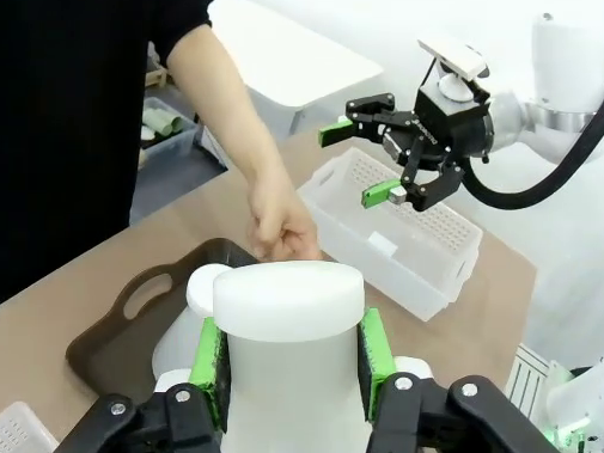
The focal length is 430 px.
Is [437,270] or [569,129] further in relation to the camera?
[437,270]

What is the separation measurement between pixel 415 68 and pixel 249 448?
1.580 metres

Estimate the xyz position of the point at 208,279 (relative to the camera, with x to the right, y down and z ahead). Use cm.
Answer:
(-7.9, 4.5, 36.4)

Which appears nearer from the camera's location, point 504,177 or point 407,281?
point 407,281

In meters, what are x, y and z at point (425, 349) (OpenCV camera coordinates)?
(0.182, 0.181, 0.604)

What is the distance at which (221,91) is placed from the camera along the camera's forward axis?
0.529m

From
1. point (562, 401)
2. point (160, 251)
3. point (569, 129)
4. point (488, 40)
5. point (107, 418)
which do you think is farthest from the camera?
point (488, 40)

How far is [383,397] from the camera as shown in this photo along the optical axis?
101 millimetres

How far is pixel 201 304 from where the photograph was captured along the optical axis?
0.345 metres

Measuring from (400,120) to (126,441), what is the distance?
0.421 metres

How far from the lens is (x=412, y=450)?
3.24 inches

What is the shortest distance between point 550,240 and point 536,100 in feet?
4.393

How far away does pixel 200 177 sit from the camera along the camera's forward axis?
6.311ft

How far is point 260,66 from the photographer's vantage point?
3.704 ft

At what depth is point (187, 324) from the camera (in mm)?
373

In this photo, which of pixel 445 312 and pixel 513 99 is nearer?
pixel 513 99

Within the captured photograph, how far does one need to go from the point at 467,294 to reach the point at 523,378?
1.019 feet

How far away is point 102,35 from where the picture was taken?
429 millimetres

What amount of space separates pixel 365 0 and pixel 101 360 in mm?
1532

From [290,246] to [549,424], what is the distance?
0.730 m

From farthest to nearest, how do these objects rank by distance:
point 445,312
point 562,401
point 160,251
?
point 562,401 > point 445,312 > point 160,251

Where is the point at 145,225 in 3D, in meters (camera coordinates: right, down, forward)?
(-0.231, -0.001, 0.611)

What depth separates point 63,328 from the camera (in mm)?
460
